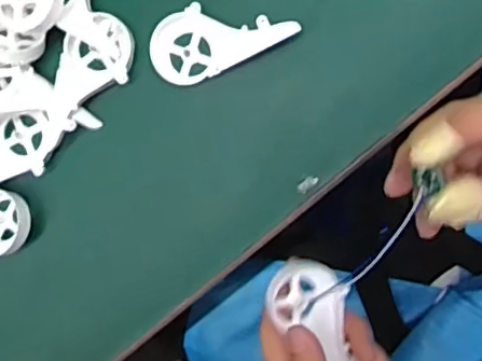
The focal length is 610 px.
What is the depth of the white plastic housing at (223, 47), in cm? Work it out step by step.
Edge pixels: (173, 84), (296, 21)
True span ~ 8.7 cm
Span in the image = sqrt((296 - 173)**2 + (84 - 21)**2) = 138 px
Distance from the camera = focal length * true span / span in the image = 610 * 8.7 / 138 = 38.5 cm
